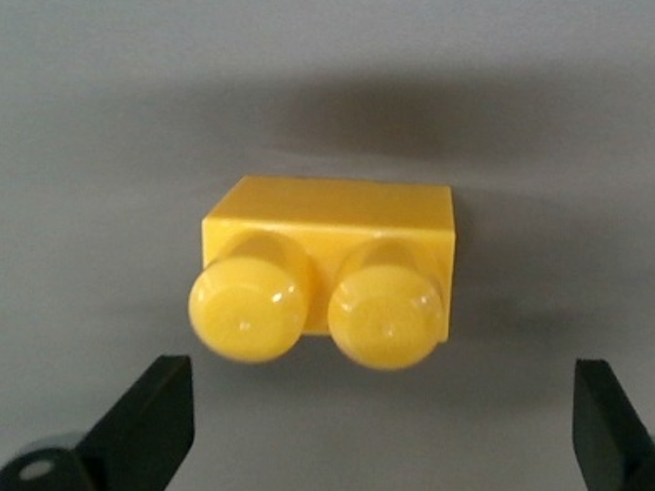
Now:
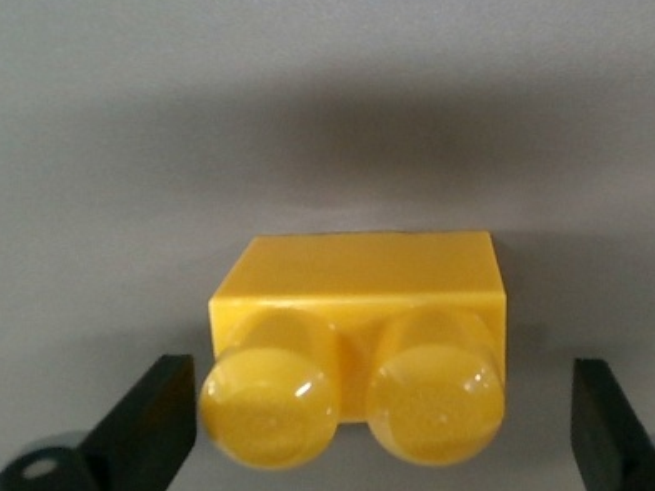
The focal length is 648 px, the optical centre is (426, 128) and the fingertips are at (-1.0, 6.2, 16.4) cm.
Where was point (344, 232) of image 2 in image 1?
[323, 177]
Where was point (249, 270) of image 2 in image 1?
[238, 199]
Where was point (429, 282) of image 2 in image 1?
[391, 219]
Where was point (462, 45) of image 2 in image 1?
[438, 21]
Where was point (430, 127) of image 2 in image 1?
[406, 92]
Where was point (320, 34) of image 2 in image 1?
[315, 1]
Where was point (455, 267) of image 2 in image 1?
[416, 210]
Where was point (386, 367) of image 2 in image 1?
[347, 282]
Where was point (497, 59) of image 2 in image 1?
[468, 35]
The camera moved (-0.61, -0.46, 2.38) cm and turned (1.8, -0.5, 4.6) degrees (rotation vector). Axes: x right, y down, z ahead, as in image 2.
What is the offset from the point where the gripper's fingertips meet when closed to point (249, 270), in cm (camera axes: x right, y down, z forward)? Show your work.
Match in image 1: (238, 199)
Lens distortion: small
Corrected for the turn = (238, 199) rotated by (-1.8, 0.5, -4.6) degrees = (250, 234)
Disparity in y = 234 - 270 = -36 px
Pixels from centre = 234 - 128 = 106 px
Depth = (focal length * move down - pixels from centre * move ahead) / disparity = (648 * (-0.46) - 106 * 2.38) / (-36) = (-298.08 - 252.28) / (-36) = -550.36 / (-36) = 15.3 cm
Right of the camera = (x - centre x) * depth / focal length = (249 - 426) * 15.3 / 648 = -4.2 cm
Down from the camera = (y - centre y) * depth / focal length = (270 - 128) * 15.3 / 648 = 3.4 cm
Offset = (right, down, depth) - fingertips = (-4.2, 3.4, 15.3) - (-1.0, 6.2, 16.4) = (-3.2, -2.8, -1.1) cm
Between the fingers? no
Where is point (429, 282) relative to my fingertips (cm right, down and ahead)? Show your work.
Match in image 1: (391, 219)
Lens distortion: small
Corrected for the turn = (391, 219) rotated by (-1.8, 0.5, -4.6) degrees = (405, 242)
Disparity in y = 242 - 282 = -40 px
Pixels from centre = 242 - 128 = 114 px
Depth = (focal length * move down - pixels from centre * move ahead) / disparity = (648 * (-0.46) - 114 * 2.38) / (-40) = (-298.08 - 271.32) / (-40) = -569.4 / (-40) = 14.2 cm
Right of the camera = (x - centre x) * depth / focal length = (429 - 426) * 14.2 / 648 = 0.1 cm
Down from the camera = (y - centre y) * depth / focal length = (282 - 128) * 14.2 / 648 = 3.4 cm
Offset = (right, down, depth) - fingertips = (0.1, 3.4, 14.2) - (-1.0, 6.2, 16.4) = (1.1, -2.8, -2.2) cm
Between the fingers? no
